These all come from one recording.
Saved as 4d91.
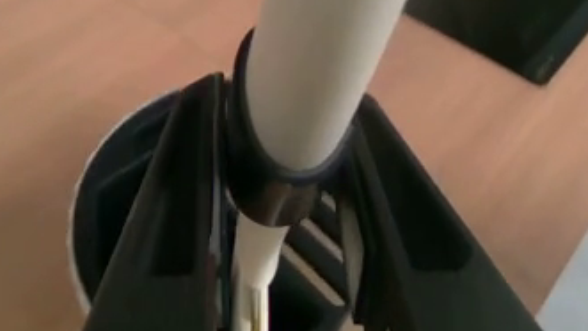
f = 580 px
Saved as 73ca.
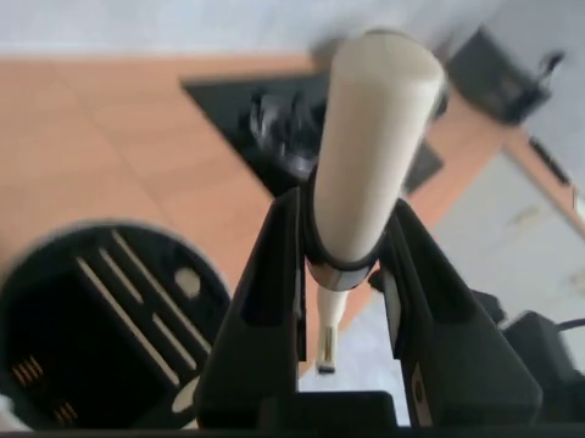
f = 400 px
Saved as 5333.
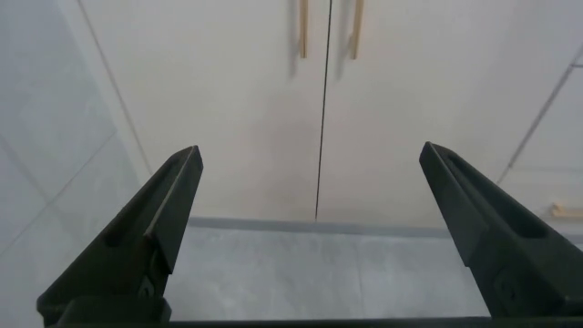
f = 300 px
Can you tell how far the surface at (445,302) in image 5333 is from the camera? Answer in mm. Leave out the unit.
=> 725
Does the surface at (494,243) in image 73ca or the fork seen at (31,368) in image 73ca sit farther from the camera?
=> surface at (494,243) in image 73ca
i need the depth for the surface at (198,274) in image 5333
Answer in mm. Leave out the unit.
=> 792
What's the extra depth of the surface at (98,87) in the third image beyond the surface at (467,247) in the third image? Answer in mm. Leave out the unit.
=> 427
